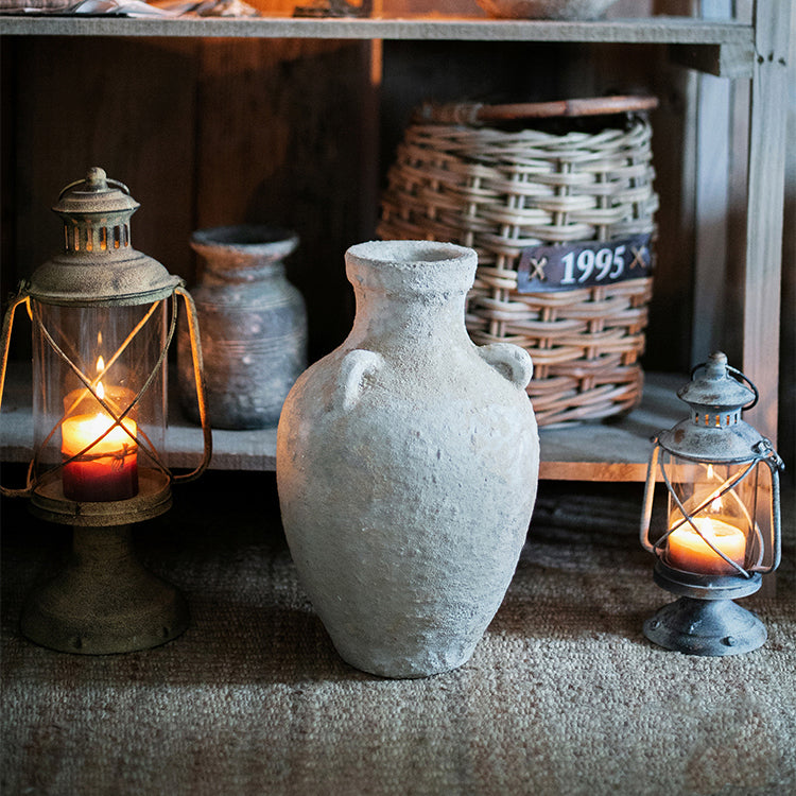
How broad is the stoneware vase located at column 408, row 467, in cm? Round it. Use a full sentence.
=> For the stoneware vase located at column 408, row 467, the width is 21 centimetres.
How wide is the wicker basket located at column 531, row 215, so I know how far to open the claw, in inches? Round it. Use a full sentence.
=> In reality, the wicker basket located at column 531, row 215 is 10 inches wide.
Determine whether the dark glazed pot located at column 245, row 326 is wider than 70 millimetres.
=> yes
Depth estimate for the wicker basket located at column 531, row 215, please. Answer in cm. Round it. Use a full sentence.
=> From where the picture was taken, the wicker basket located at column 531, row 215 is about 159 centimetres away.
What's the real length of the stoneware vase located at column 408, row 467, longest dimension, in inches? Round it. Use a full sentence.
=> At its longest, the stoneware vase located at column 408, row 467 measures roughly 14 inches.
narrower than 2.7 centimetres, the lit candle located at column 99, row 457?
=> no
